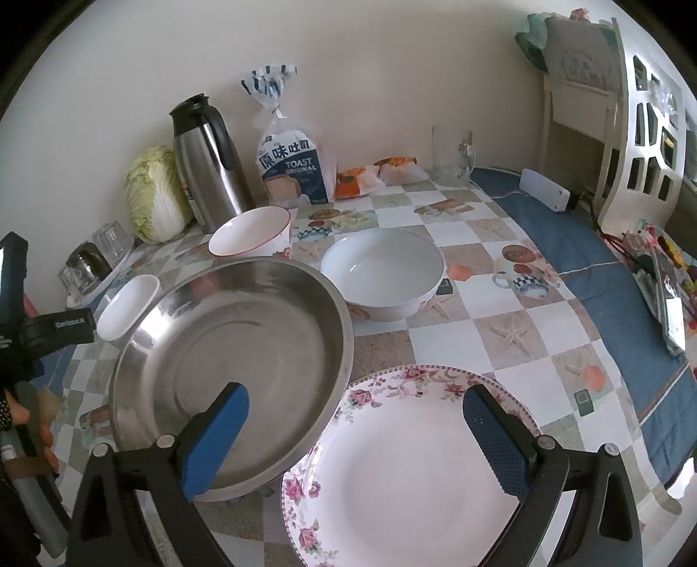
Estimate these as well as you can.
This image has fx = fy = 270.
Distance of point 375,348 from the lens?
Answer:
Around 246 millimeters.
what depth is the toast bag seen at 292,161 at
Answer:
402 millimeters or so.
What's the additional depth of the large steel basin seen at 235,349 compared with the floral plate seen at 405,471?
Answer:
That's about 67 millimeters.
farther from camera: the red-rimmed bowl seen at 250,233 than the round white bowl seen at 383,270? Answer yes or no.
Answer:
Yes
Please estimate how far the large steel basin seen at 235,349 lies from the round white bowl seen at 383,270.
Answer:
It comes to 166 millimeters.
